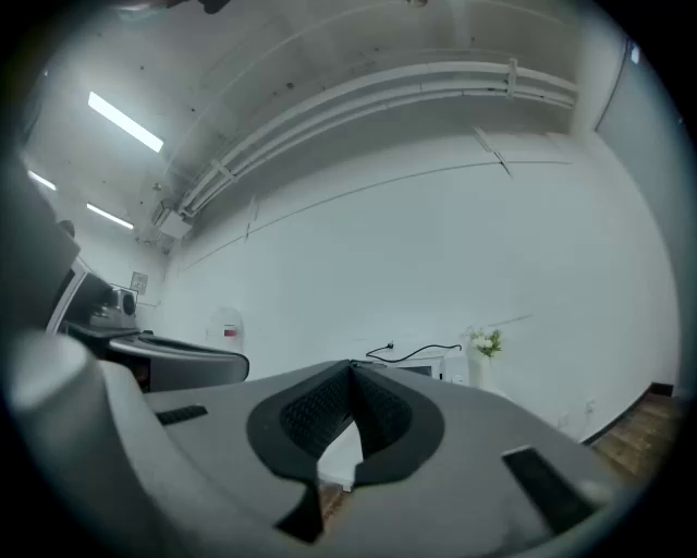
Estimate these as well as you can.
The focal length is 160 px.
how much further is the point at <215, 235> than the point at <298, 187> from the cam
0.61 m
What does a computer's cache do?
It keeps frequently used data close at hand so it can be accessed faster.
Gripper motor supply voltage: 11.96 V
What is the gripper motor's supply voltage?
The gripper motor's supply voltage is 11.96 V.
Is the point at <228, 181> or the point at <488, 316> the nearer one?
The point at <488, 316>
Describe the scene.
A wide fisheye view shows a room with white walls, pipes running high along the wall and bright strip lights on the ceiling. A grey gripper with black textured fingers fills the foreground. Behind it are a black cable, a vase of flowers and, on the left, some dark and grey equipment.
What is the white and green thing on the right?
Flowers in a white vase
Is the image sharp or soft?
Soft
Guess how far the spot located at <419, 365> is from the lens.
0.57 m
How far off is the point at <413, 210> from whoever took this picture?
1.11 m
